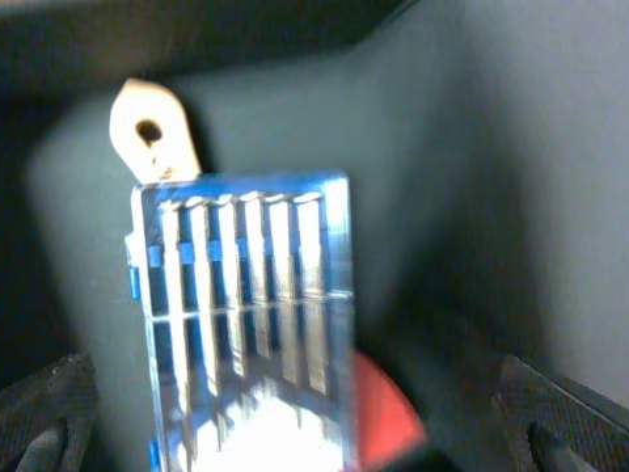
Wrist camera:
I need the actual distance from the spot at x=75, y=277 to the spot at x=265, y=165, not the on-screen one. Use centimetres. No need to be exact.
approx 9 cm
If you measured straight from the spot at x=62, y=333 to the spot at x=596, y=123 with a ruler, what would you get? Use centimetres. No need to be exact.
Somewhere around 29 cm.
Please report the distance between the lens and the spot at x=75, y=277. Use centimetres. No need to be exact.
The depth is 17 cm.
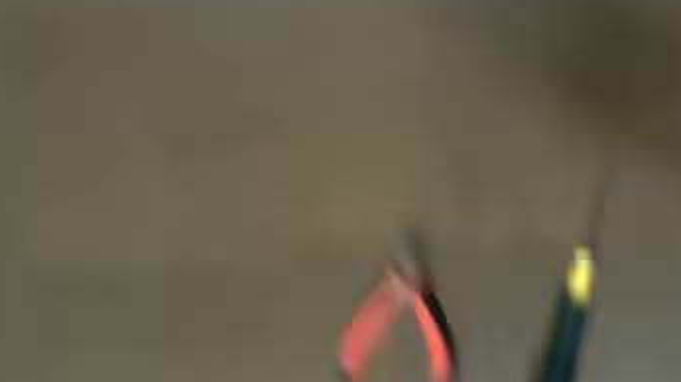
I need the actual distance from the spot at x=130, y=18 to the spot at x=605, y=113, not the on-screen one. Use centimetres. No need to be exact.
approx 40 cm
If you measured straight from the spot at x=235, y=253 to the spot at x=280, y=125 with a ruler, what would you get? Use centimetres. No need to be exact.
Somewhere around 10 cm.
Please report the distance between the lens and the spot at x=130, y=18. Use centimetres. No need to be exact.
The depth is 57 cm.
